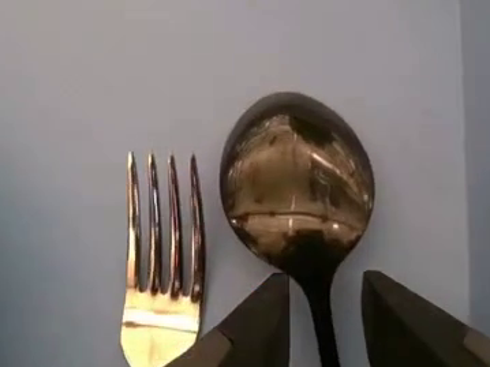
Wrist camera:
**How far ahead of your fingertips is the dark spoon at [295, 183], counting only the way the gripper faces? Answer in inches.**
around 0.3 in

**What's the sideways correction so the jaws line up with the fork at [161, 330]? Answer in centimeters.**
4.1 cm to the left

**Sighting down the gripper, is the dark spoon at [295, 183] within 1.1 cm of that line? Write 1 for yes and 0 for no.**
0

